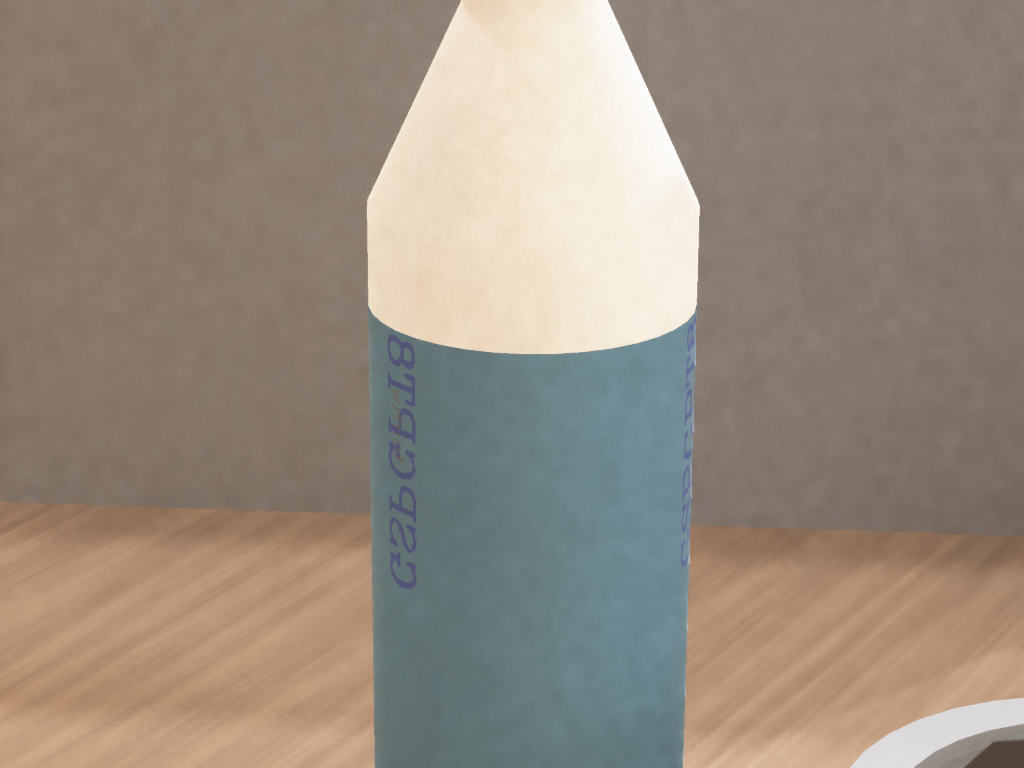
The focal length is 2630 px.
Question: The surface at <515, 354> and the surface at <282, 326>: which of them is farther from the lens?
Answer: surface at <282, 326>

Question: How far away from the viewer does the surface at <666, 358> sit (cm)?
Answer: 47.2

Question: depth check: the surface at <959, 310> vs the surface at <628, 338>, which is farther
Answer: surface at <959, 310>

Question: How far from the camera would you say the surface at <365, 263> is (cm)?
Answer: 65.8

Question: What is the direct line distance between the surface at <365, 263> and the surface at <959, 310> (cm)?
Answer: 14.8

Question: Tell me how far it is between the surface at <282, 326> and the surface at <666, 358>. (in cm)
Answer: 21.2

